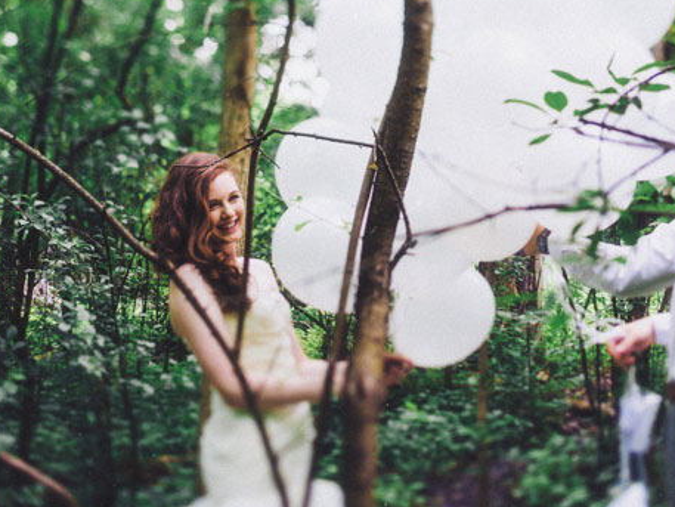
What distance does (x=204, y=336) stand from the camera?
1655 millimetres

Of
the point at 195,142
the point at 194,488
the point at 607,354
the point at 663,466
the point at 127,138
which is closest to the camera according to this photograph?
the point at 663,466

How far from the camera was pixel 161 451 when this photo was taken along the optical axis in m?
2.14

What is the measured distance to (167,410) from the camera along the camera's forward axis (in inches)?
94.4

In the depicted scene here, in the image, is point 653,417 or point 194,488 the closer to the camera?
point 653,417

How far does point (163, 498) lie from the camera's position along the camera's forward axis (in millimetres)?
1741

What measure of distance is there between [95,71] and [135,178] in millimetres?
963

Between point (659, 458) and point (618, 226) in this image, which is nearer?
point (659, 458)

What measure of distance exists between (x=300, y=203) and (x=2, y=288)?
198 cm

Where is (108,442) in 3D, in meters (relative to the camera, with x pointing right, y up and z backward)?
(-0.66, -0.55, -2.05)

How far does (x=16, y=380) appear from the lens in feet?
7.58

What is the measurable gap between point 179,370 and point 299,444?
1.15m

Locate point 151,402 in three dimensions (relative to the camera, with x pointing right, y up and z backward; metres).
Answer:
(-0.64, -0.52, -2.42)

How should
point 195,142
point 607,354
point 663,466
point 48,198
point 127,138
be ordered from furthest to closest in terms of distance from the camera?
point 195,142 → point 127,138 → point 48,198 → point 607,354 → point 663,466

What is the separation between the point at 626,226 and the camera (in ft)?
6.49

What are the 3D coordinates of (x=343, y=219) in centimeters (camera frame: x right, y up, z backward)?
(2, 9, -191)

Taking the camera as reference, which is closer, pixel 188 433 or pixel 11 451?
pixel 11 451

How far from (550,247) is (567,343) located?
621 mm

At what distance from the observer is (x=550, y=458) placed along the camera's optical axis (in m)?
1.69

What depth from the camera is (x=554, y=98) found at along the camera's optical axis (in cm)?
145

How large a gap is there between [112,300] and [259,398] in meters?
1.52

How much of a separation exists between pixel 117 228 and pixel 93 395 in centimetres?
88

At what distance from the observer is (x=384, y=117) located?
5.50 feet
